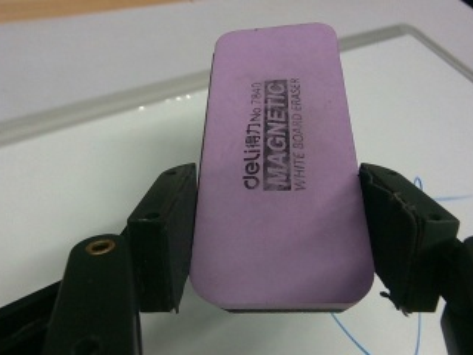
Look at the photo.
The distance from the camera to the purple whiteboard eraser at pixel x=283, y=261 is 8.1 cm.
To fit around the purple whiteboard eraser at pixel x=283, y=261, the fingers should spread 4.4 cm.
